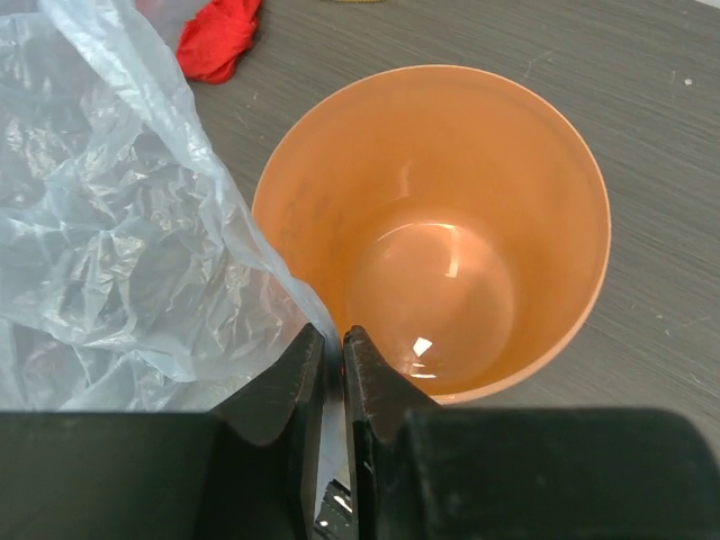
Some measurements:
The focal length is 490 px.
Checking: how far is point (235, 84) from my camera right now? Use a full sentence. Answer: Measured from the camera, point (235, 84) is 0.680 m away.
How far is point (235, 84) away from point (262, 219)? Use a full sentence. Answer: From point (235, 84) to point (262, 219) it is 0.410 m.
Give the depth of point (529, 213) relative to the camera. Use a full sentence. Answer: Point (529, 213) has a depth from the camera of 0.431 m.
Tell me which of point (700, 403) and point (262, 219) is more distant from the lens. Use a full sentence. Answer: Between point (700, 403) and point (262, 219), the object deeper in the scene is point (700, 403).
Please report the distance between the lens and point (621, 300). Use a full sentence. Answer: Point (621, 300) appears at a camera distance of 0.522 m.
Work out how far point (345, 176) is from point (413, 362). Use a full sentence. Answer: The real-world distance between point (345, 176) and point (413, 362) is approximately 0.219 m.
